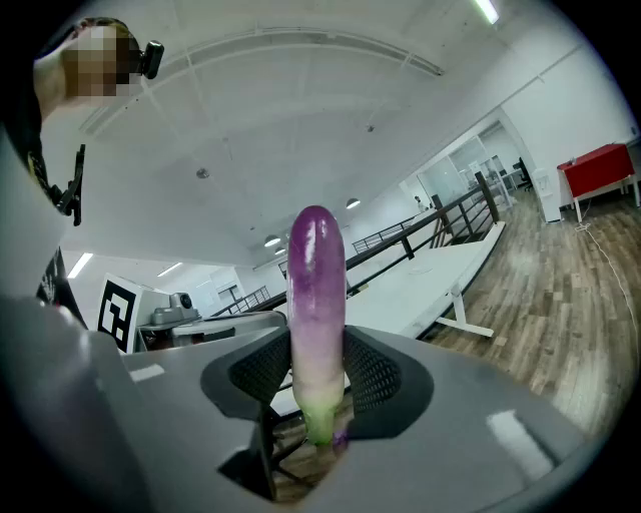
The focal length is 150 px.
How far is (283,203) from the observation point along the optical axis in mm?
4300

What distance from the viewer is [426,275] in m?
0.838

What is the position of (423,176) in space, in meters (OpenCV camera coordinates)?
(4.028, -3.025, 4.872)

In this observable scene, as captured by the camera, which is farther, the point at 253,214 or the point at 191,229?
the point at 253,214

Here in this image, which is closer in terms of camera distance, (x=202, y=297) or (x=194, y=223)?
(x=194, y=223)

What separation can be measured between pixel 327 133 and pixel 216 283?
6.176 meters

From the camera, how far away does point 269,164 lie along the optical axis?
9.000 ft

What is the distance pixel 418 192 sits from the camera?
506.2 centimetres

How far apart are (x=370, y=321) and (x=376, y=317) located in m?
0.039

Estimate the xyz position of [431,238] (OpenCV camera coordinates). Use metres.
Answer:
(1.309, -0.177, 1.547)

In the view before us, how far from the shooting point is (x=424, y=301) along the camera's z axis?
23.72 inches

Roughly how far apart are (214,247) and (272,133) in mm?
3421

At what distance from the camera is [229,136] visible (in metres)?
1.773

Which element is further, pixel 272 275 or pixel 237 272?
pixel 272 275

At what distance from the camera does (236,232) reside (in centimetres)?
433.1

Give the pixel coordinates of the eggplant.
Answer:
(315, 301)

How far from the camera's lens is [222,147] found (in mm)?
1869

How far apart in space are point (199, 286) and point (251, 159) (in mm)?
5212
